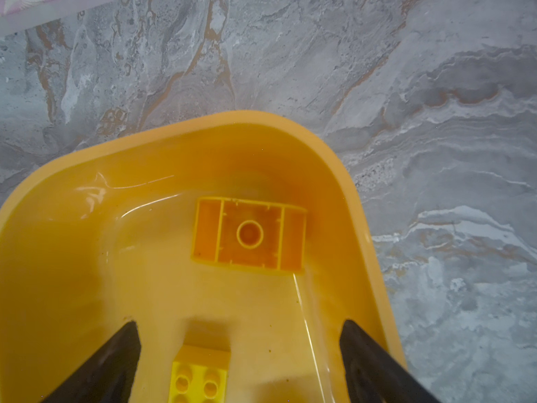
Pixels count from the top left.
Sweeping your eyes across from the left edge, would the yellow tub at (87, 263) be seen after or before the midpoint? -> Before
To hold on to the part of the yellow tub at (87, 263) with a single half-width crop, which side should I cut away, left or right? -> Right
